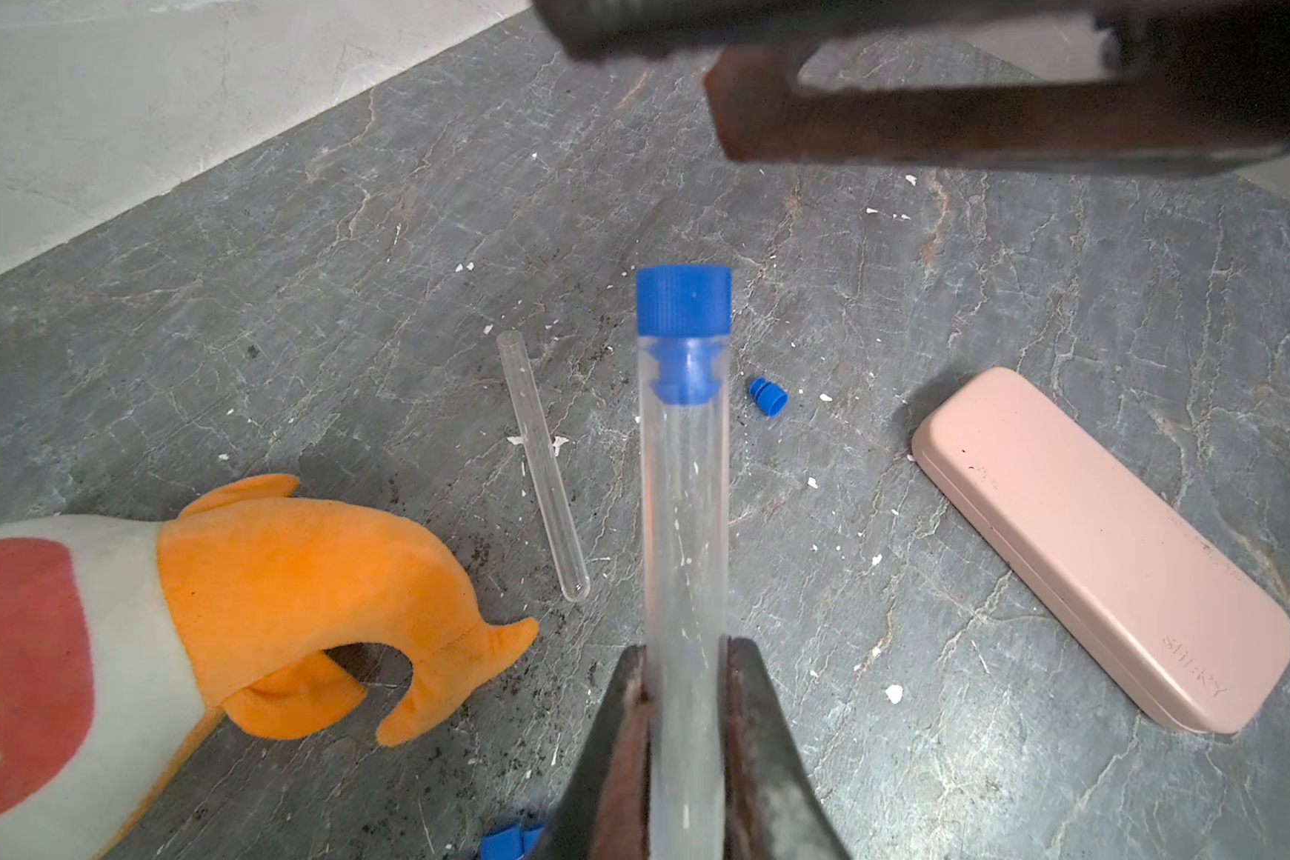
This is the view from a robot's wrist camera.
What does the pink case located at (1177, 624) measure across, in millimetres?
72 mm wide.
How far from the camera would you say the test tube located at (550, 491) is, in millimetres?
I'd say 263 mm.
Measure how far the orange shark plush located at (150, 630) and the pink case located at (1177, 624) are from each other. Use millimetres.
Around 403 mm, point to point.
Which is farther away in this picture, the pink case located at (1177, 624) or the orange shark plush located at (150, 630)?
Farther: the pink case
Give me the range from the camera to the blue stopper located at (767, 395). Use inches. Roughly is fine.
The blue stopper located at (767, 395) sits about 11 in away.
